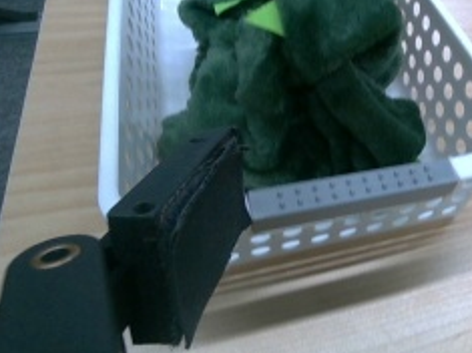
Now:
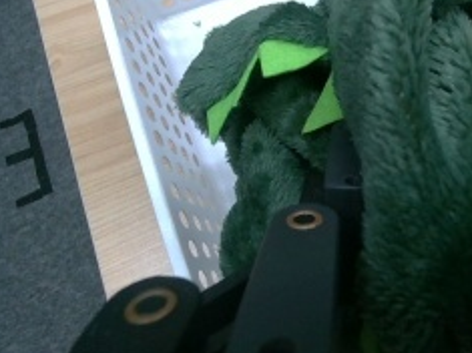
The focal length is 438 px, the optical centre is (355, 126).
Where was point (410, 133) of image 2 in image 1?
moved
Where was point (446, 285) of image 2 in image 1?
moved
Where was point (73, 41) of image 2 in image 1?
out of view
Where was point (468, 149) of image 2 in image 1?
moved
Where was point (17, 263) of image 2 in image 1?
out of view
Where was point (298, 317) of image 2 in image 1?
on the gripper
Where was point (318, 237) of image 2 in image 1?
on the gripper
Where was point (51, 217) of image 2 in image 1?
out of view
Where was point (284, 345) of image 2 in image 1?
on the gripper
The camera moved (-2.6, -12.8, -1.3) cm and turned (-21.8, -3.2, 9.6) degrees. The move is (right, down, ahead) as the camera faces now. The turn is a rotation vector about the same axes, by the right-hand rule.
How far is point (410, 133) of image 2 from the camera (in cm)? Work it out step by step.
Same point in image 1: it moved, so can't triangulate
Estimated depth: about 7.0 cm
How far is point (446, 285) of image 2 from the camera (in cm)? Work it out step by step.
Same point in image 1: it moved, so can't triangulate
Estimated depth: about 7.1 cm
